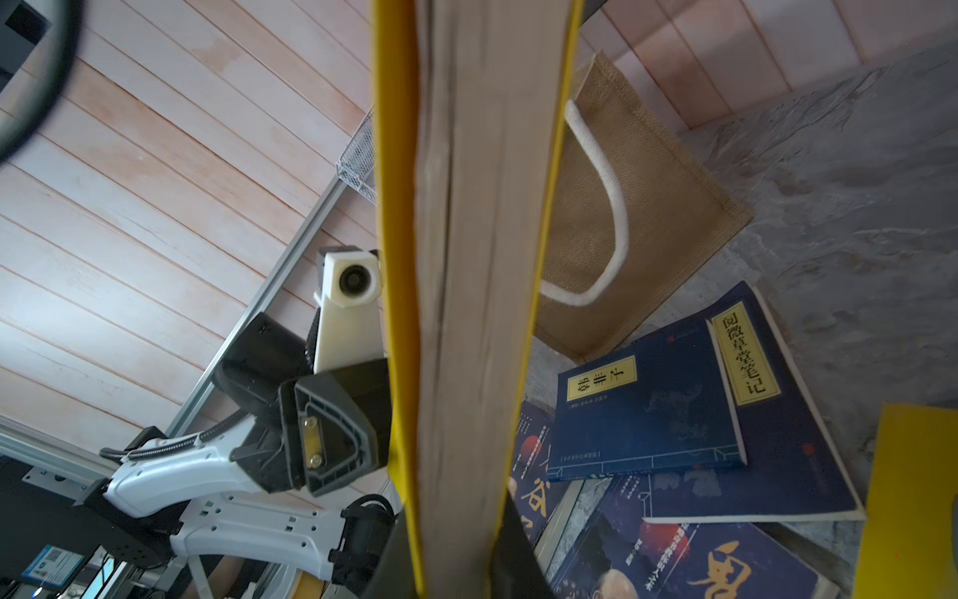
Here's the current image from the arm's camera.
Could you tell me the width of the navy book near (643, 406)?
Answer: Approx. 0.131 m.
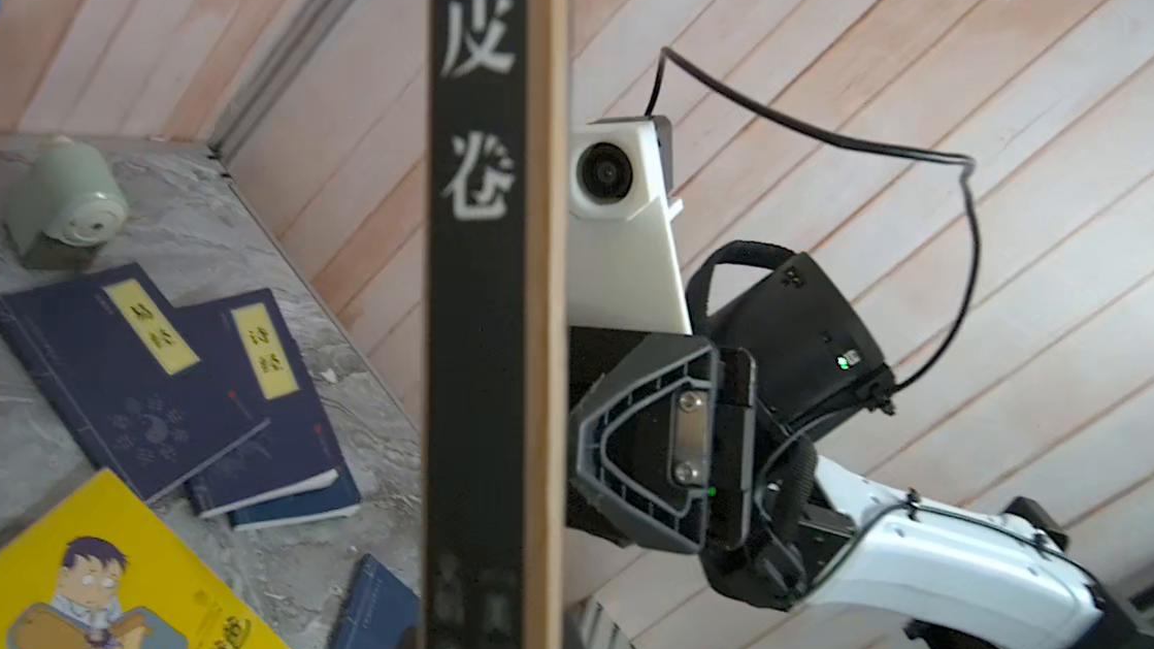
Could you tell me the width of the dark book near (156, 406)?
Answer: Approx. 0.111 m.
